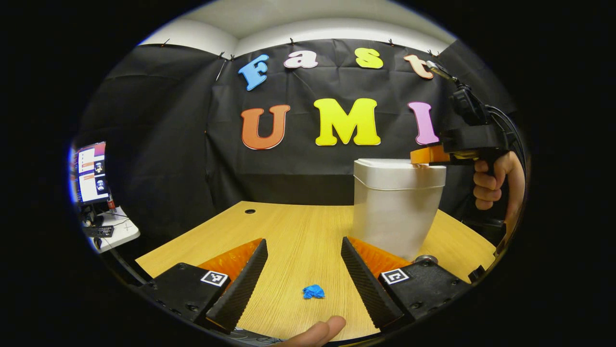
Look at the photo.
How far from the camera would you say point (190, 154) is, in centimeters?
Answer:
68.5 cm
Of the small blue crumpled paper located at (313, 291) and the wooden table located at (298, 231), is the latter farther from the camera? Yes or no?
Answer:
yes
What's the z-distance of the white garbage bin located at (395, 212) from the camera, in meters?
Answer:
0.257 m
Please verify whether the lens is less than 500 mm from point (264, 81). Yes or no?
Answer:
no
